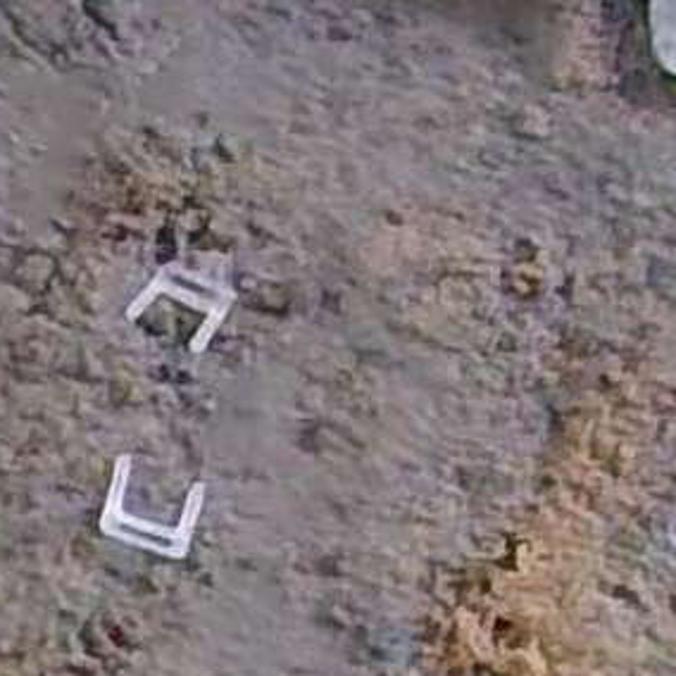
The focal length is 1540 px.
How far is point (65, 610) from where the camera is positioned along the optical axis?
0.50m

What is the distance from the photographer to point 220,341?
54.8 centimetres

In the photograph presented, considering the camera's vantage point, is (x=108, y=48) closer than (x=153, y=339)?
No

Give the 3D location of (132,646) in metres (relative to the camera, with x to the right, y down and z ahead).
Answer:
(-0.066, 0.097, 0.496)

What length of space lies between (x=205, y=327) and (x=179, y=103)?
0.10 m

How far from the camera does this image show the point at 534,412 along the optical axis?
1.787 ft

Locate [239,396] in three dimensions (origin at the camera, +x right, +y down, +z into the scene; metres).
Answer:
(-0.035, 0.020, 0.540)

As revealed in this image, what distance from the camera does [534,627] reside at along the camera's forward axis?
50.6cm

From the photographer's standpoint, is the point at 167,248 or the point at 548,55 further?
the point at 548,55

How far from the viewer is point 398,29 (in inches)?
24.50

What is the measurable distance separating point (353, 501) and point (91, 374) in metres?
0.10

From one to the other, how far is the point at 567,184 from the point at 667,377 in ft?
0.29

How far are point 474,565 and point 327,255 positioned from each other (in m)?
0.12

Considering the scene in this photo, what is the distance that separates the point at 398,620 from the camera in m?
0.51

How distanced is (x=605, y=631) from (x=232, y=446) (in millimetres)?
136

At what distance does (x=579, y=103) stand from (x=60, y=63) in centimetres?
20.7

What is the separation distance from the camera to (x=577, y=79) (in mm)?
618

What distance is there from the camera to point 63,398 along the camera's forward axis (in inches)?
20.87

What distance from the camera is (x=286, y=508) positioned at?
526mm

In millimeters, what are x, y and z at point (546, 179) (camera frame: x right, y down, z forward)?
(80, -61, 592)
